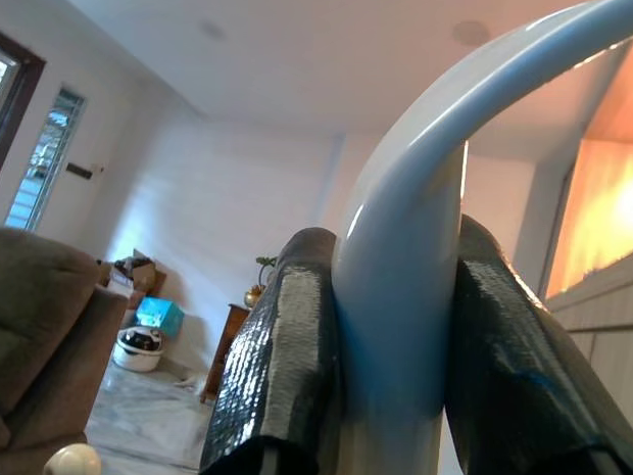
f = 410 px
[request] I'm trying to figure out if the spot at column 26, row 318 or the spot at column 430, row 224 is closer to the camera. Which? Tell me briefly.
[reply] Should be the spot at column 430, row 224.
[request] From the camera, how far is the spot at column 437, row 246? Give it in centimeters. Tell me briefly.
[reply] 6 cm.
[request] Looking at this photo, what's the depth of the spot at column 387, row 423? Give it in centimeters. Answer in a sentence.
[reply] It's about 7 cm away.
